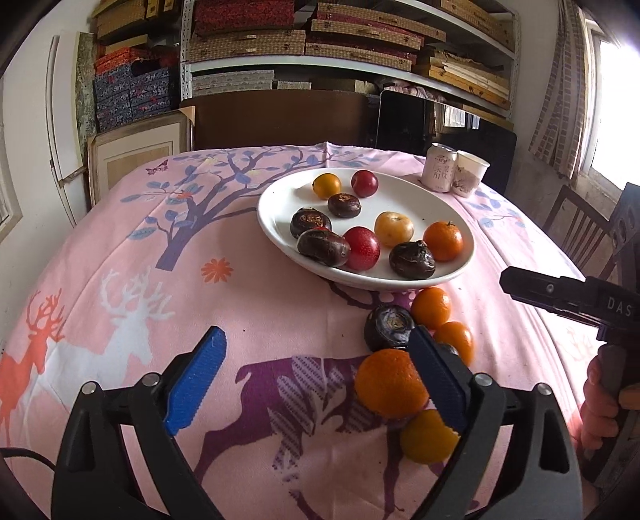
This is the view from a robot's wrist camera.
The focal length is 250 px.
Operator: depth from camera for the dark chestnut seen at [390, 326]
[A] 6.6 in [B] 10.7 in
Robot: A
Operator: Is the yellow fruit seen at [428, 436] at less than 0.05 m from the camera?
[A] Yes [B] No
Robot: B
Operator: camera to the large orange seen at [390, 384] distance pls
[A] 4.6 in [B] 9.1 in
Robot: A
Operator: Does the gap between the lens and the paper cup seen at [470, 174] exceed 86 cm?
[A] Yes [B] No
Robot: B
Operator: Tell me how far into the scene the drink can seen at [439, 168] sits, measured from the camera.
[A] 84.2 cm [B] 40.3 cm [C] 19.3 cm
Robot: B
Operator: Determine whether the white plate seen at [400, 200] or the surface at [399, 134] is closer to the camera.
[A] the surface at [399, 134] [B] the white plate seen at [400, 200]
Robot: B
